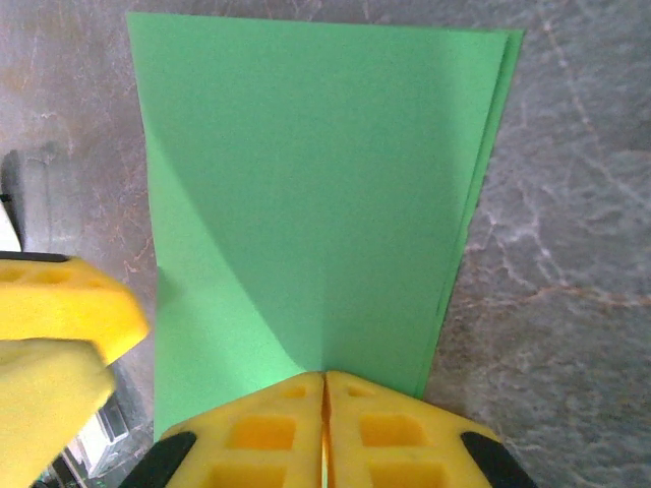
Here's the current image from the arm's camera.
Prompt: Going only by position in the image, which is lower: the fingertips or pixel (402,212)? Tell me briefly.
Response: The fingertips are lower in the image.

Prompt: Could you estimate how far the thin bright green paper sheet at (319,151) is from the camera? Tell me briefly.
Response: Looks like 7.9 cm.

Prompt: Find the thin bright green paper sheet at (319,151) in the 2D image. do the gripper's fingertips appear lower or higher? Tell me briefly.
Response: The gripper's fingertips are lower in the 2D image.

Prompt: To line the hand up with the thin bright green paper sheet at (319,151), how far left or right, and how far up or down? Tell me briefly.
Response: Move the gripper 0.2 cm to the left and 5.4 cm up.

